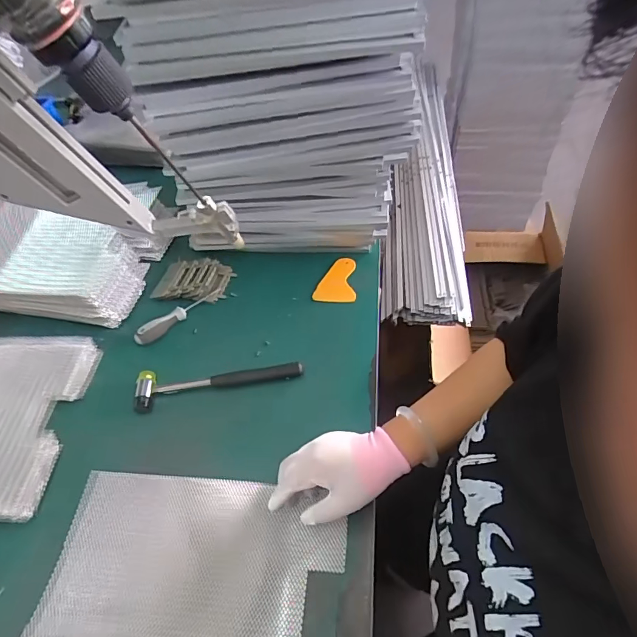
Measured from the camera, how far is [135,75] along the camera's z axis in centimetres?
50.9

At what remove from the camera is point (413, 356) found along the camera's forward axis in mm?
1260

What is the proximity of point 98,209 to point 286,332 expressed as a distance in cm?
41.1

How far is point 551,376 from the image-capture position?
12.24 inches

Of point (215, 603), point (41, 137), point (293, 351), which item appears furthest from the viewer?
point (293, 351)

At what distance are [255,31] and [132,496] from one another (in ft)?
1.869

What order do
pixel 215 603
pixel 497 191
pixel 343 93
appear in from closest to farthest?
pixel 215 603 < pixel 343 93 < pixel 497 191

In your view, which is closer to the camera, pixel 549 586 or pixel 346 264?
pixel 549 586

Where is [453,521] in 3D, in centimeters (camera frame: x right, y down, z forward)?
(10.8, 16.2, 33.4)

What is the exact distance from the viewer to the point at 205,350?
0.665 meters

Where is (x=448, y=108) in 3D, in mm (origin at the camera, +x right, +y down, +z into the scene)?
(540, -870, 1770)

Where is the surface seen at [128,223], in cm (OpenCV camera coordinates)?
(-13.5, -6.8, 30.6)

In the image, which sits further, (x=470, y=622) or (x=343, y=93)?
(x=343, y=93)

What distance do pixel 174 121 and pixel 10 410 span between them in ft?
1.516

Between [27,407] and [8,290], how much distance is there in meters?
0.193

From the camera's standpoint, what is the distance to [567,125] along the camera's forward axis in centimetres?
130.9

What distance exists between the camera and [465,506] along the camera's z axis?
32.4cm

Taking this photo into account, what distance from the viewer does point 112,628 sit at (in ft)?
1.512

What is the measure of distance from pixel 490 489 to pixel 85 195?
1.133 feet

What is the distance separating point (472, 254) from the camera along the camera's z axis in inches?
48.05

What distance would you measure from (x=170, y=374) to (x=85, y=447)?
0.145 metres

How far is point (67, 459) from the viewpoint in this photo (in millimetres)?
576

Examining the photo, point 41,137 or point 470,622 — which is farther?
point 470,622
